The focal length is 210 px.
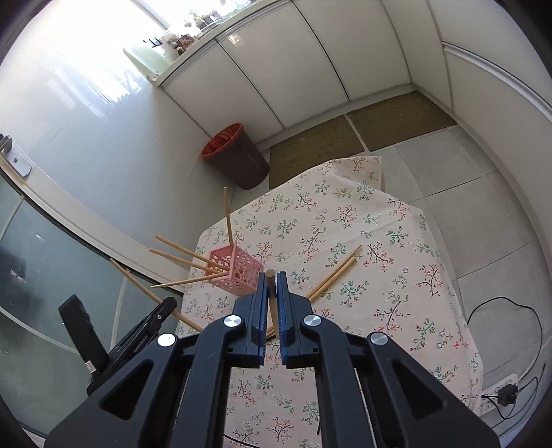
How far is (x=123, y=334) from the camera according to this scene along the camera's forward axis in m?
0.380

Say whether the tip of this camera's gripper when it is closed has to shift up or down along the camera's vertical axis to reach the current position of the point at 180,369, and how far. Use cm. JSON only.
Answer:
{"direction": "down", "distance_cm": 1.7}

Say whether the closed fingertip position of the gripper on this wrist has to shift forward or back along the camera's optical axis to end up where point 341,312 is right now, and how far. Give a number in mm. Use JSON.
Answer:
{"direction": "forward", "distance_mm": 195}

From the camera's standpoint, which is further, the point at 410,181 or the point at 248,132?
the point at 248,132

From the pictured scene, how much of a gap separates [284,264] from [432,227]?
0.483 metres

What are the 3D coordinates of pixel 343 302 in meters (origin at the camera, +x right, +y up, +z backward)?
(0.120, -0.126, -0.333)

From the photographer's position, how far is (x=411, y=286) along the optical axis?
0.277 metres

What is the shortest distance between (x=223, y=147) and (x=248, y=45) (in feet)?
1.738

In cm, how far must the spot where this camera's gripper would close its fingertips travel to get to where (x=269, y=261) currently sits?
34.2

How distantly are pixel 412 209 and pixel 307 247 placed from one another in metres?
0.231

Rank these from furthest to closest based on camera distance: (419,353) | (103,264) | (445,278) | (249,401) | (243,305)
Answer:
1. (103,264)
2. (249,401)
3. (445,278)
4. (419,353)
5. (243,305)

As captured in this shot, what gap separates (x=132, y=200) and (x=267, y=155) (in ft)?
2.694

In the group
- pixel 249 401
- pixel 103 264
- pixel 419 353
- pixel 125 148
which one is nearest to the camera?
pixel 419 353

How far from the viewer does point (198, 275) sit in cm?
58.2

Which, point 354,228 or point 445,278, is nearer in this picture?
point 445,278

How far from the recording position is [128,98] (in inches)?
25.86

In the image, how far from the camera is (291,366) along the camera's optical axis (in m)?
0.068

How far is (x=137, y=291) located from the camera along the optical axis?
0.472 metres

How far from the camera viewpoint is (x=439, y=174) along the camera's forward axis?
0.576 meters

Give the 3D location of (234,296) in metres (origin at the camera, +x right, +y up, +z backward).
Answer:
(-0.088, -0.158, -0.468)

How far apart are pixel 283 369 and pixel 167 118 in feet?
3.677

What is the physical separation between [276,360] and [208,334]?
0.334 m

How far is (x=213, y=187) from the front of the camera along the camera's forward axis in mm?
1070

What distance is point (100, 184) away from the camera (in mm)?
525

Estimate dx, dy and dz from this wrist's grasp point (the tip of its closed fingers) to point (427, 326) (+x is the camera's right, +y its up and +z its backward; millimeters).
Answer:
(231, -111, -99)

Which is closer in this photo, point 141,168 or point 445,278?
point 445,278

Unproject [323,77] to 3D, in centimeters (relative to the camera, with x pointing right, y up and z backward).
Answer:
(25.2, 75.4, -84.4)
